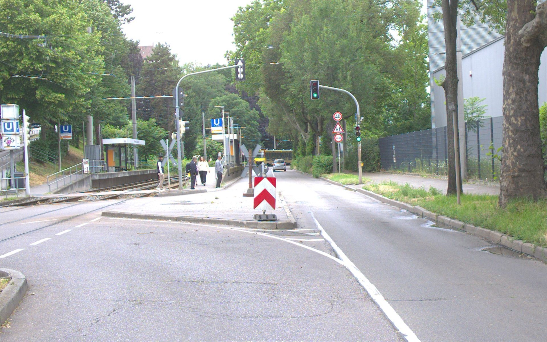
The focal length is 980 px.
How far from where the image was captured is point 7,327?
28.1ft

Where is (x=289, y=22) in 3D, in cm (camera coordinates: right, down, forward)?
(135, -1118, 7601)

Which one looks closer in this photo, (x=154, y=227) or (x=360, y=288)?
(x=360, y=288)

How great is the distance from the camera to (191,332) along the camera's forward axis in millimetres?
8574

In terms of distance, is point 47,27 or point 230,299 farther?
point 47,27

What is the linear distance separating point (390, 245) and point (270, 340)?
31.7 ft

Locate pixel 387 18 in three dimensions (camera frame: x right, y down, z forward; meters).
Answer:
(8.58, -10.99, 72.62)

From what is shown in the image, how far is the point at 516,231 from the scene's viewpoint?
57.2ft

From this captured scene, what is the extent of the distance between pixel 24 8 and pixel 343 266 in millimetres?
48263

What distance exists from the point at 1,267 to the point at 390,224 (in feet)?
38.8

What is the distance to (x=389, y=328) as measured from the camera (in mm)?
8833

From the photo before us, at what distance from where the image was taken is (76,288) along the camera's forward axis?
11377 mm

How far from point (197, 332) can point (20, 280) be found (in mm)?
3491

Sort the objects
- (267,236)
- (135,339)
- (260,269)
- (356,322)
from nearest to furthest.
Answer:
1. (135,339)
2. (356,322)
3. (260,269)
4. (267,236)

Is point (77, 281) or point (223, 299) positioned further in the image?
point (77, 281)

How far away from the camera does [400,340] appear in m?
8.27

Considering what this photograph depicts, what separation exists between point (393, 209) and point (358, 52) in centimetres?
3810

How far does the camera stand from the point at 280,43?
7615cm

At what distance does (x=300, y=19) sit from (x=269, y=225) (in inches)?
2248

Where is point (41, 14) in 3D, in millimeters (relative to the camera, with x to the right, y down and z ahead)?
(-13548, -8896, 57366)

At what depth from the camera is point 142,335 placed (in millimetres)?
8334

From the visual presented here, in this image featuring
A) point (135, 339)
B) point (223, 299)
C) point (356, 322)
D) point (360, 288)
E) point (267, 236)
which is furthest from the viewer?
point (267, 236)

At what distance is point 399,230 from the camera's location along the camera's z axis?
837 inches
